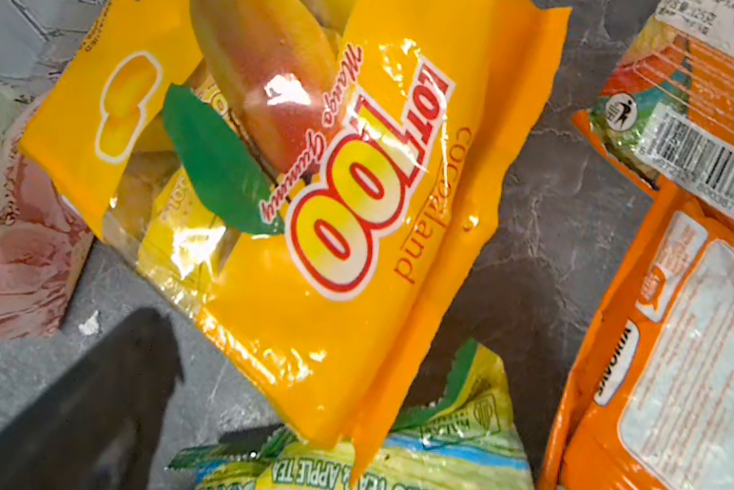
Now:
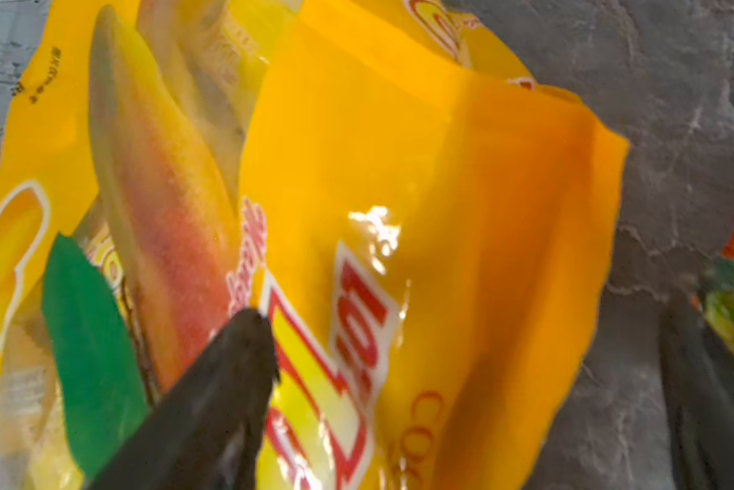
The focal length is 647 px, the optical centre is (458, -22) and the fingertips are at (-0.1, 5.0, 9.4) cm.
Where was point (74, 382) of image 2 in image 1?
[198, 167]
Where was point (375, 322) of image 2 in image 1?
[440, 92]
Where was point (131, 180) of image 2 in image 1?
[241, 44]
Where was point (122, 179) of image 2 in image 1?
[228, 46]
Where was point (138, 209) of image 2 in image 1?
[247, 63]
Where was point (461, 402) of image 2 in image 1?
[480, 138]
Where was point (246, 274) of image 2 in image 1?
[339, 91]
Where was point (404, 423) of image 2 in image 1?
[452, 142]
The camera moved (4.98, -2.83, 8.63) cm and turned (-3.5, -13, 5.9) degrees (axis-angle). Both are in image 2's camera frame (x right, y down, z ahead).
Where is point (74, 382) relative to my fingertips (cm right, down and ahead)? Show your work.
In image 1: (198, 167)
Lens distortion: small
Without the rotation = (198, 167) rotated by (3.5, 13, -5.9) degrees = (376, 132)
Shift in x = 376 - 74 = 302 px
Pixels from centre = 376 - 458 = -82 px
Depth = (focal length × move right - pixels from centre × move ahead) / shift = (647 × 4.98 - (-82) × 8.63) / 302 = (3222.06 - (-707.66)) / 302 = 3929.72 / 302 = 13.0 cm
Right of the camera ≈ -7.8 cm
Down from the camera ≈ 7.6 cm
From the fingertips = (right, down, depth) - fingertips = (-7.8, 7.6, 13.0) - (-0.1, 5.0, 9.4) = (-7.7, 2.6, 3.6) cm
Would closing now pinch that exact spot? no
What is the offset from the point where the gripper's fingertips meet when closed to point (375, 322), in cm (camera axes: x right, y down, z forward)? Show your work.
In image 1: (440, 92)
Lens distortion: small
Without the rotation = (440, 92) rotated by (3.5, 13, -5.9) degrees = (598, 47)
Shift in y = 47 - 322 = -275 px
Pixels from centre = 47 - (-22) = 69 px
Depth = (focal length × move down - pixels from centre × move ahead) / shift = (647 × (-2.83) - 69 × 8.63) / (-275) = (-1831.01 - 595.47) / (-275) = -2426.48 / (-275) = 8.8 cm
Right of the camera ≈ -1.1 cm
Down from the camera ≈ 4.4 cm
From the fingertips = (right, down, depth) - fingertips = (-1.1, 4.4, 8.8) - (-0.1, 5.0, 9.4) = (-1.0, -0.6, -0.6) cm
Would closing now pinch that exact spot? yes
